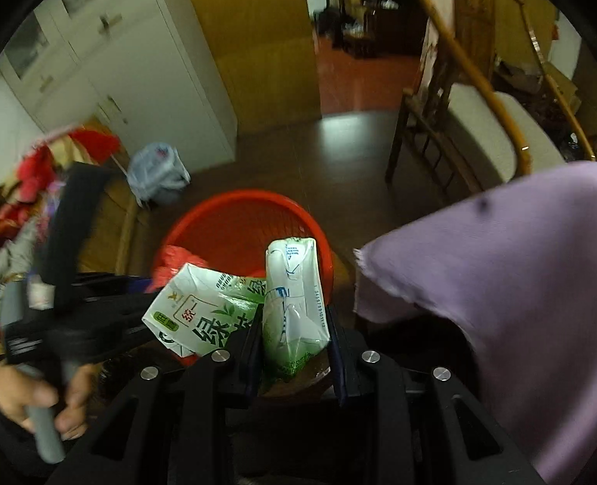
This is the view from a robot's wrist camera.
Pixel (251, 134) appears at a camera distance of 1258 mm.
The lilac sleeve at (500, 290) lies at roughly 70 mm from the camera.
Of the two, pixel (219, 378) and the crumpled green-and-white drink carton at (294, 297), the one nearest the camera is pixel (219, 378).
